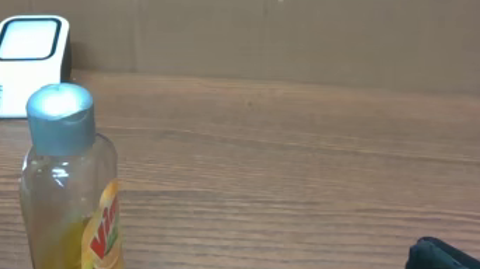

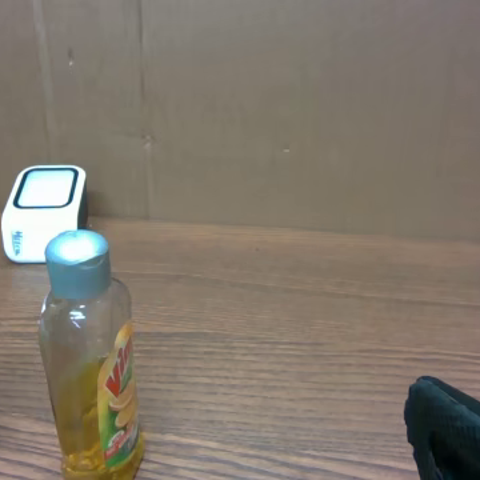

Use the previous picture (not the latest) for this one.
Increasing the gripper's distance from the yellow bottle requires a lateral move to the right.
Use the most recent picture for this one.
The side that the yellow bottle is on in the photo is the left.
